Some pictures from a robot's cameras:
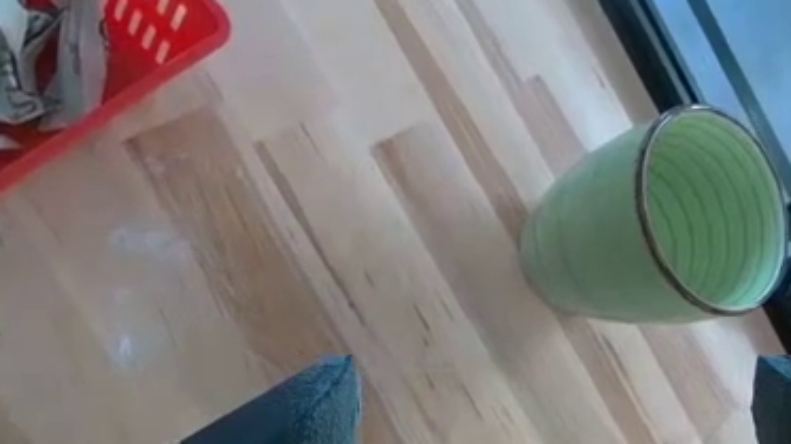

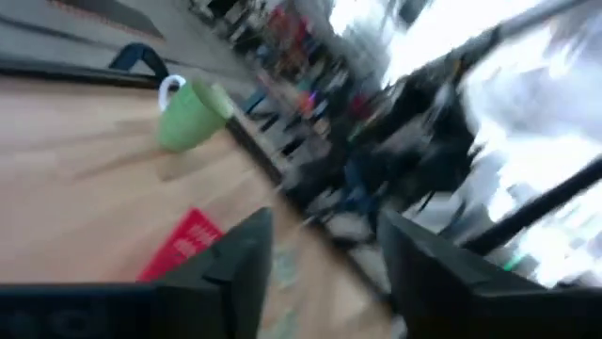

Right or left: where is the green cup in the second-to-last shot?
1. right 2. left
1.

